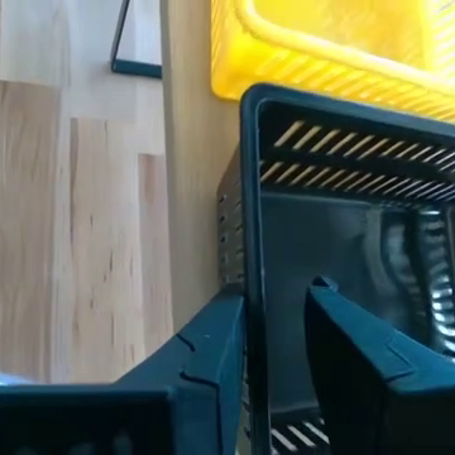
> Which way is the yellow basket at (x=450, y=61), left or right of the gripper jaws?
right
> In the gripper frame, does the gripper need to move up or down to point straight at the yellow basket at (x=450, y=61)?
up
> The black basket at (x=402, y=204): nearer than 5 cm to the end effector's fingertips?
no
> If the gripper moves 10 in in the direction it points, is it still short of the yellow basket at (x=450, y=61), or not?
no
